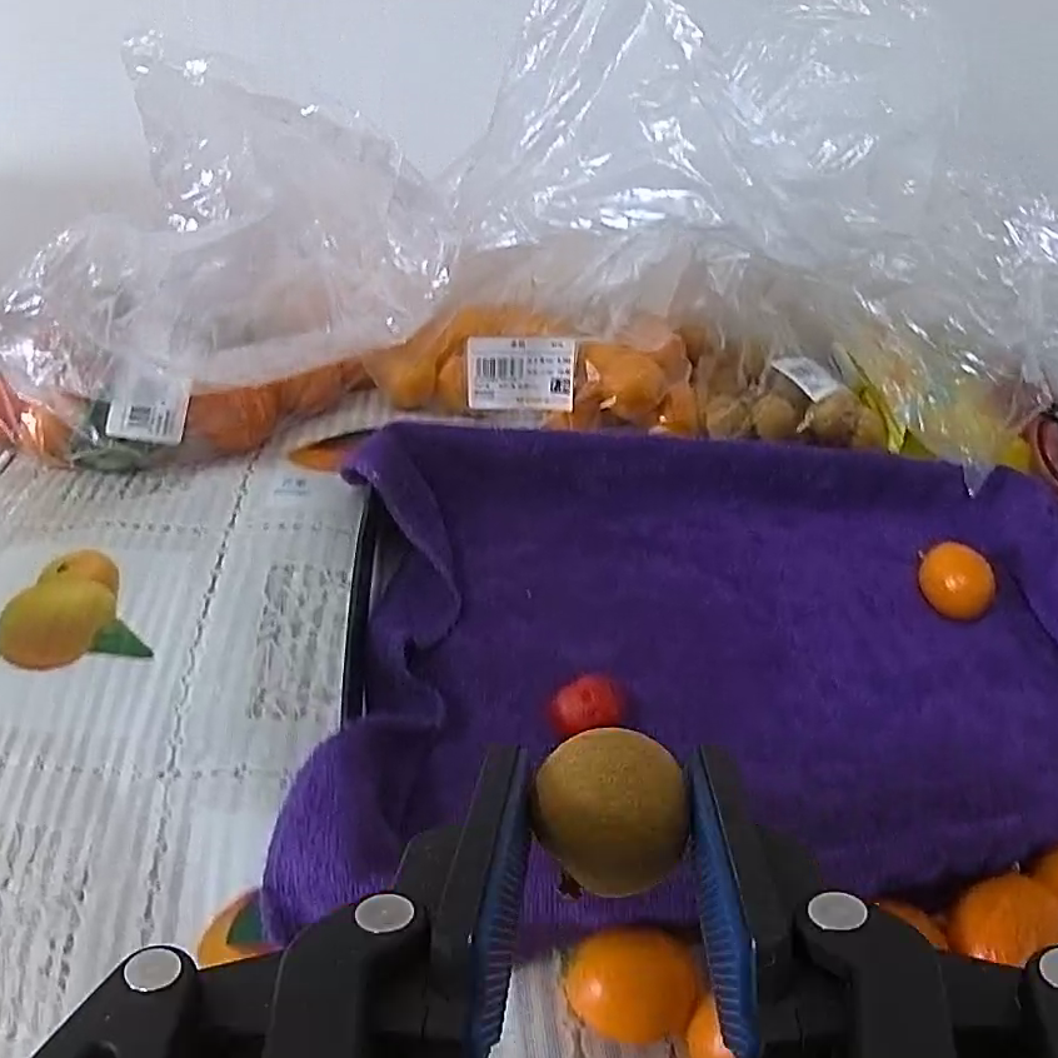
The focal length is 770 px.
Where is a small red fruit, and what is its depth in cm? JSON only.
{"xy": [585, 704], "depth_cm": 23.4}
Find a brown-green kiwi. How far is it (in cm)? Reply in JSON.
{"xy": [610, 829], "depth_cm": 10.5}
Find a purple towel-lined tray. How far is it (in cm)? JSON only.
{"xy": [745, 579], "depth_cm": 32.3}
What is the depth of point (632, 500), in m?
0.342
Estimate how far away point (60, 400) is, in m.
0.274
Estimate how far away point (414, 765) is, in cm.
22.4
